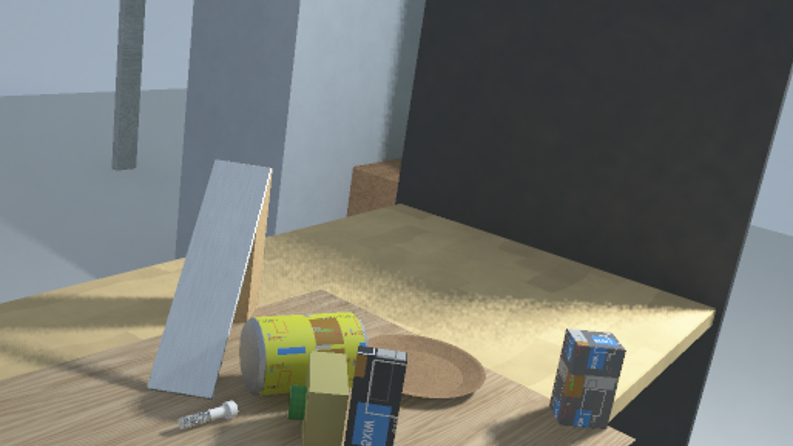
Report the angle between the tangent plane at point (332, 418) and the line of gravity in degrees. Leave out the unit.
0
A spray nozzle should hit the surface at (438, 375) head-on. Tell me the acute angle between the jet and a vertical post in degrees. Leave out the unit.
0
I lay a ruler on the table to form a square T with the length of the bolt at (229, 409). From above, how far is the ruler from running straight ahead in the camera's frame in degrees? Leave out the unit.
42
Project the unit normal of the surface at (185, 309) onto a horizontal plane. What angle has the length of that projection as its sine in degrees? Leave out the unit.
44
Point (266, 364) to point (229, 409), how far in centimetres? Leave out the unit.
5.1
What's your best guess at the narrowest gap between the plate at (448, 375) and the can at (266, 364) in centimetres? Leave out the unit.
0.8
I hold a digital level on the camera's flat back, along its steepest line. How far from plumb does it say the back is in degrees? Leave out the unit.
17
